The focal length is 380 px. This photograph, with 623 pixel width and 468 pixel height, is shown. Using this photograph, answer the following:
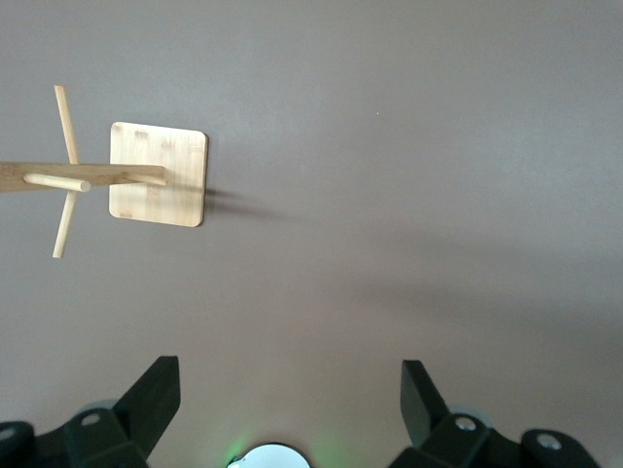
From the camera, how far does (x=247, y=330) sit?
68.8 centimetres

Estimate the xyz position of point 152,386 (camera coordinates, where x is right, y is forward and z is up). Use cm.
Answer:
(-5.5, 12.7, -5.0)

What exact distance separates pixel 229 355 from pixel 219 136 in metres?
0.393

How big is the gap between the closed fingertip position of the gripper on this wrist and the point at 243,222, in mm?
508

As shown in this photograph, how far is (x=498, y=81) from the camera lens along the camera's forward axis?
0.595 m

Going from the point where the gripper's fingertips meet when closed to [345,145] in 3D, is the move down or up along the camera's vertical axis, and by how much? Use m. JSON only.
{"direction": "up", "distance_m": 0.214}

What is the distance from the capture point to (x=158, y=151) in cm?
62.6

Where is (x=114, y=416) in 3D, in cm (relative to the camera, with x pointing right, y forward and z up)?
(-5.8, 10.8, -5.2)

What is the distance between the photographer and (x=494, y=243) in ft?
2.108

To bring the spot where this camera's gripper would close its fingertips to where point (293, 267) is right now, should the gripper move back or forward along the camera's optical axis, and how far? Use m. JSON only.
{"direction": "forward", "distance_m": 0.499}

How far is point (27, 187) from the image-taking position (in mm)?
342

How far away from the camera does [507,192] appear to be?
0.626 metres

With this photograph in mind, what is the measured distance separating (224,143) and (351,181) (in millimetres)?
222

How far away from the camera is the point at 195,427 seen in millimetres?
729

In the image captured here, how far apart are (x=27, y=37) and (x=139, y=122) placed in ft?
0.716

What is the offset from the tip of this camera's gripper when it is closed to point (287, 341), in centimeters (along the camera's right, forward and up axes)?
(-3.9, 52.5, -12.7)

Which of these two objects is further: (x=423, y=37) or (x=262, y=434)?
(x=262, y=434)

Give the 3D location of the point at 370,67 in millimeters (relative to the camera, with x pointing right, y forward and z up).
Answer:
(89, 599, 271)

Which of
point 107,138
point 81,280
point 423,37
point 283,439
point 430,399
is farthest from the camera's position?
point 283,439

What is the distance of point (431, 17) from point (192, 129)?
1.382ft

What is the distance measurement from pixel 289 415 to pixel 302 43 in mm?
659

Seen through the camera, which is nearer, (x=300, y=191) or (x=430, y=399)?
(x=430, y=399)

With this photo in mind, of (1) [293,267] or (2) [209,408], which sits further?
(2) [209,408]

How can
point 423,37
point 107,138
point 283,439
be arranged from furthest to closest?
1. point 283,439
2. point 107,138
3. point 423,37

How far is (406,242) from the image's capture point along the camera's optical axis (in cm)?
64.8

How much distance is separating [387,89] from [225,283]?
1.405 feet

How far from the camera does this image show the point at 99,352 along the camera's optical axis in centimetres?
70.7
